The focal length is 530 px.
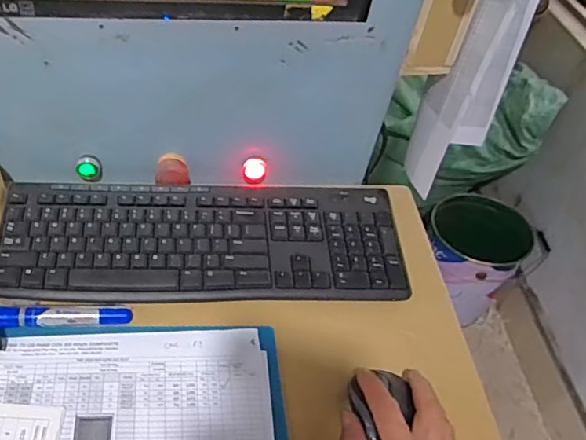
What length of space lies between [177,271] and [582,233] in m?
1.463

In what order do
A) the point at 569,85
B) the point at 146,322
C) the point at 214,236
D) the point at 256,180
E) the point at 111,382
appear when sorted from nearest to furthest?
the point at 111,382 < the point at 146,322 < the point at 214,236 < the point at 256,180 < the point at 569,85

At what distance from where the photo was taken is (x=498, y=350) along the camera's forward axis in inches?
77.48

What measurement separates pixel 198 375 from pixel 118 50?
329mm

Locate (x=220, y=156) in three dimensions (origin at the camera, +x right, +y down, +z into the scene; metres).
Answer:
(-0.092, -0.077, 0.653)

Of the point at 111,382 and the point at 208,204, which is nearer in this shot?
the point at 111,382

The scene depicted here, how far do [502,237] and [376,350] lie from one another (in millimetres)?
1348

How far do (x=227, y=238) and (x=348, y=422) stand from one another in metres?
0.220

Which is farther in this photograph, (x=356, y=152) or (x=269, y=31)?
(x=356, y=152)

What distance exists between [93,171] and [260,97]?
21.4cm

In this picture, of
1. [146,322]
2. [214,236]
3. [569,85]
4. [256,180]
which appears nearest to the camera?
[146,322]

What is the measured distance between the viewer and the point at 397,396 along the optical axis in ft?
1.589

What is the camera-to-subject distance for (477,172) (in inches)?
70.42

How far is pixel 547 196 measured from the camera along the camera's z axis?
1822 mm

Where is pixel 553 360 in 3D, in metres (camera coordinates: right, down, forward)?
(0.773, 0.431, 1.771)

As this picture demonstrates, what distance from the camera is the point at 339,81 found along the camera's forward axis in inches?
23.07

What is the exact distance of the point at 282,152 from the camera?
2.147ft

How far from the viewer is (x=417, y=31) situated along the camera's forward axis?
0.586 m

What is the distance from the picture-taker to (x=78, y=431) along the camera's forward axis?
16.96 inches

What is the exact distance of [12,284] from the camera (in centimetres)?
49.6

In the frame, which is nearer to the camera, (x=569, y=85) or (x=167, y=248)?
(x=167, y=248)

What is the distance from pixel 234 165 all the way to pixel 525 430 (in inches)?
58.82

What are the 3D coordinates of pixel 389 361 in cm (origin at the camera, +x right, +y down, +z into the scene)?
(9.2, 14.0, 54.7)
